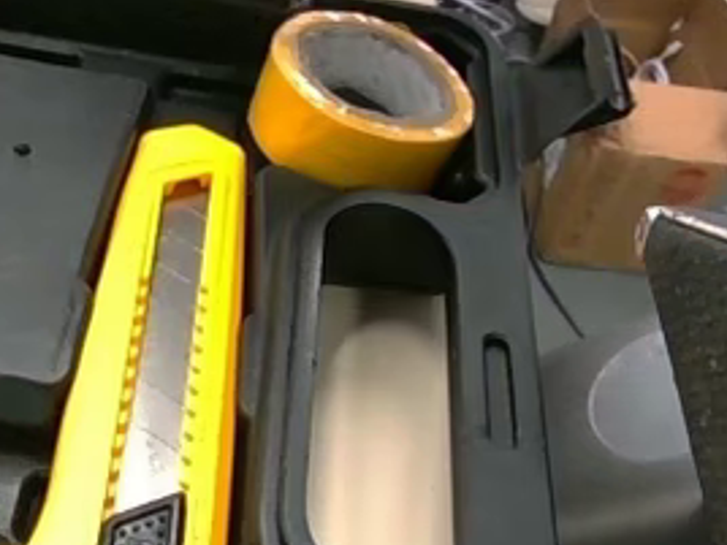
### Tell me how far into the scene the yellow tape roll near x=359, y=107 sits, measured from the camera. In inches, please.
That's 9.4 inches.

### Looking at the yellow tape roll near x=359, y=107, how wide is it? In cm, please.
I'd estimate 4.4 centimeters.

